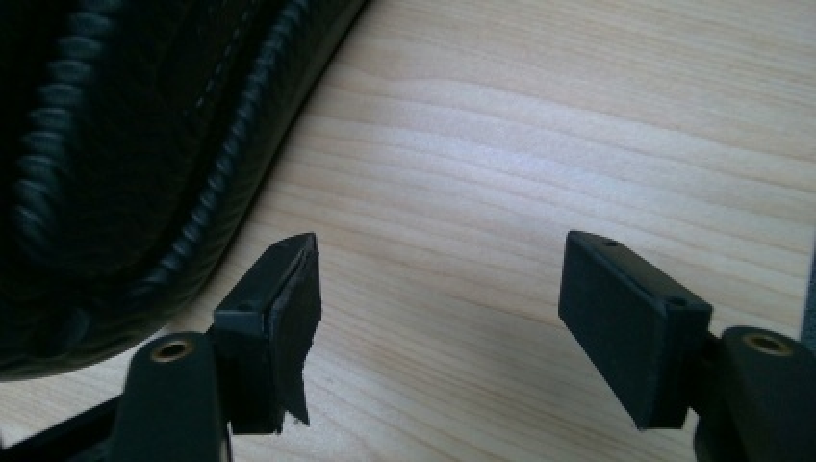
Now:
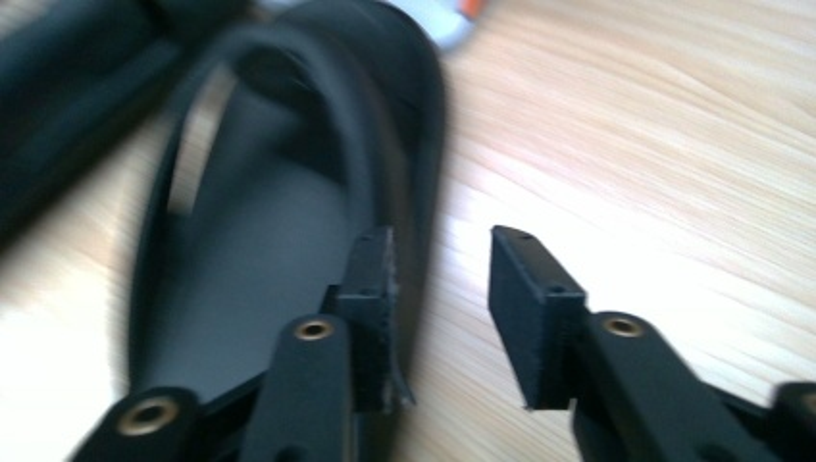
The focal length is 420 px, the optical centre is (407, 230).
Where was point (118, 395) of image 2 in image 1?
out of view
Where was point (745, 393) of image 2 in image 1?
[495, 211]
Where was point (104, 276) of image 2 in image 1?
out of view
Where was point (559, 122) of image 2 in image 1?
out of view
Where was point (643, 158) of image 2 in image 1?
out of view
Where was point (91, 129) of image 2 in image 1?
out of view
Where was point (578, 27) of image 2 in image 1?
out of view
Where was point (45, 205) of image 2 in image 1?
out of view
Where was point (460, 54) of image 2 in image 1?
out of view
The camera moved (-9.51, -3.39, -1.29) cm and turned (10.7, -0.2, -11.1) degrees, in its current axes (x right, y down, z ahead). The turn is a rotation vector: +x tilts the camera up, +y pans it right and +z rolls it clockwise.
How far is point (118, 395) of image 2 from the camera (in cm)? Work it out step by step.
Match in image 1: out of view, so can't triangulate
Depth ≈ 16.4 cm
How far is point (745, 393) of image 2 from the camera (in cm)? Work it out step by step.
Match in image 1: (495, 211)
Lens distortion: small
Corrected for the turn = (495, 211) rotated by (-10.7, 0.2, 11.1) degrees = (492, 307)
Shift in x = 492 - 745 = -253 px
Pixels from centre = 492 - 407 = 85 px
Depth = (focal length × move right - pixels from centre × move ahead) / shift = (420 × (-9.51) - 85 × (-1.29)) / (-253) = (-3994.2 - (-109.65)) / (-253) = -3884.55 / (-253) = 15.4 cm
